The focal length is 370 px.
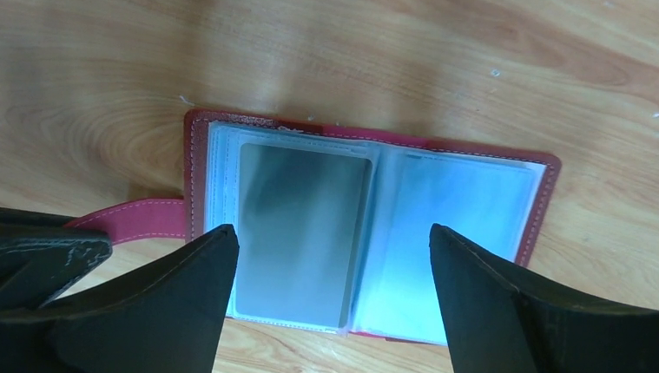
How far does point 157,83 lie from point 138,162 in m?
0.04

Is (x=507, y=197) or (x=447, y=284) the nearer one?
(x=447, y=284)

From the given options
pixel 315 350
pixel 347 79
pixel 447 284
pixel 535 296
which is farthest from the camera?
pixel 315 350

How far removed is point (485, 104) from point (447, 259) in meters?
0.07

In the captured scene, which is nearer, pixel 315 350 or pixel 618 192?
pixel 618 192

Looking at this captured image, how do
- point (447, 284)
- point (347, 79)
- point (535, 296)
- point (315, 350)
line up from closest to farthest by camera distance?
point (535, 296), point (447, 284), point (347, 79), point (315, 350)

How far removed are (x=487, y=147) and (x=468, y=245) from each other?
0.192 feet

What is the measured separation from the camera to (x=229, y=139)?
0.15 m

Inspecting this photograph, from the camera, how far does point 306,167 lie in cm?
15.3

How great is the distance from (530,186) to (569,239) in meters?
0.04

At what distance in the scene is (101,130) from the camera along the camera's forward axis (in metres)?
0.16

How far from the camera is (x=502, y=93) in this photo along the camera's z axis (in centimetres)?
14.9

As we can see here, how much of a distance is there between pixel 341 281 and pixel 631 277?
0.457 ft

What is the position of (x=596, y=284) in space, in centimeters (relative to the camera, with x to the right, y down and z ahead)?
(12.9, 4.7, 17.7)

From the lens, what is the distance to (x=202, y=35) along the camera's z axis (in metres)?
0.15

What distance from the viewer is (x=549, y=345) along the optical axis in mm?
66

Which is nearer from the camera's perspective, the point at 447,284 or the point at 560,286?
the point at 560,286

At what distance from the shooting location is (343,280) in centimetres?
17.1

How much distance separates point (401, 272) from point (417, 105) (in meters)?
0.07

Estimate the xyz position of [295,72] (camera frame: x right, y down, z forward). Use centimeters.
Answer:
(-1.4, -4.6, 15.1)

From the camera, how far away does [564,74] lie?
0.15 metres

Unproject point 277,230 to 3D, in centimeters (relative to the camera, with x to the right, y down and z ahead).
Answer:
(-2.3, 1.9, 16.3)

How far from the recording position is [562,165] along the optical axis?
158mm
